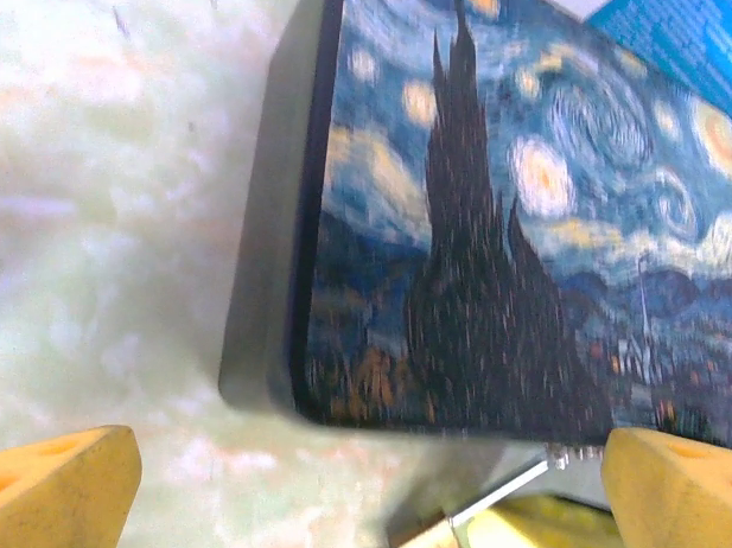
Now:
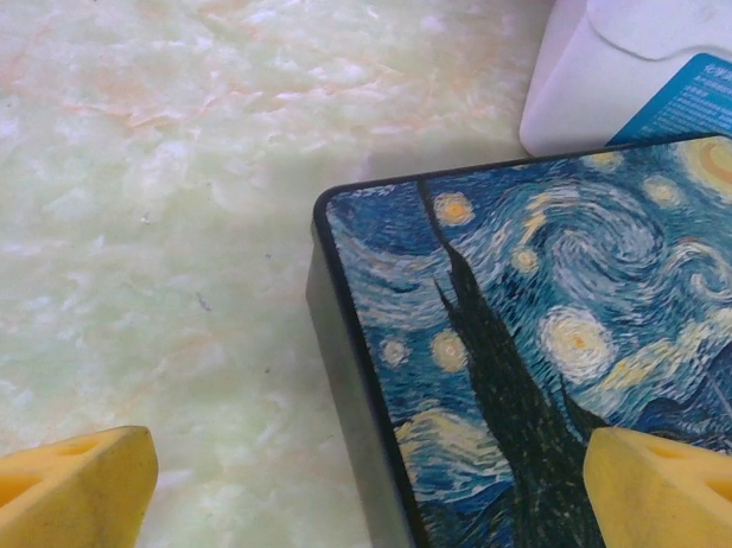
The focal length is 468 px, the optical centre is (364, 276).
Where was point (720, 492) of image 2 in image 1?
on the gripper
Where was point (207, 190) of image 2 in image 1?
out of view
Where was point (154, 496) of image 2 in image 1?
[20, 221]
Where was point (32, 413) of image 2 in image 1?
out of view
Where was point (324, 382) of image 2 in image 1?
[255, 159]
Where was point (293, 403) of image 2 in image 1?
[216, 170]
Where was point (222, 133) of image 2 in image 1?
out of view
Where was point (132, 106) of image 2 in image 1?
out of view
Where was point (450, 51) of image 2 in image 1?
out of view
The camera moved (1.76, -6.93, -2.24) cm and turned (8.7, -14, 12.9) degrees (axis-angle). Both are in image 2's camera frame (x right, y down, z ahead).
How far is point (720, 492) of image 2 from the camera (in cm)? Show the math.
Same point in image 1: it moves with the camera, so can't triangulate
Estimated depth ≈ 6.9 cm
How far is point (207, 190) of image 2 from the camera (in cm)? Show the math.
Same point in image 1: out of view, so can't triangulate
Estimated depth ≈ 27.9 cm
